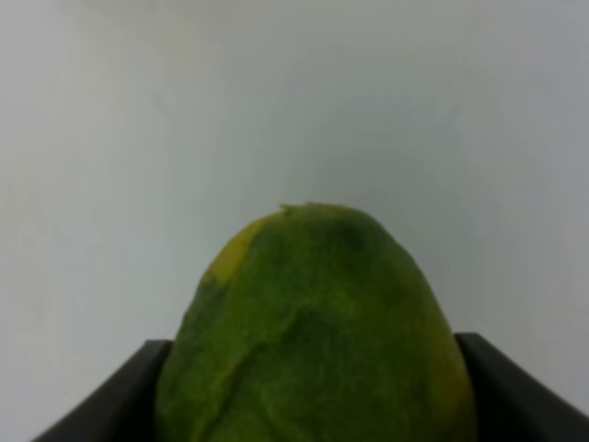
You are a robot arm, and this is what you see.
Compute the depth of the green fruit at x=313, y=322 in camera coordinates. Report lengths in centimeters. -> ~8.6 cm.
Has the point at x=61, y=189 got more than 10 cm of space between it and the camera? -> Yes.
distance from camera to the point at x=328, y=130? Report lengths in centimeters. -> ~17.9 cm.
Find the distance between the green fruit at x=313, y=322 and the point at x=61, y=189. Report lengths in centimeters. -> ~12.7 cm.
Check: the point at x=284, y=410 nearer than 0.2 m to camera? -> Yes.
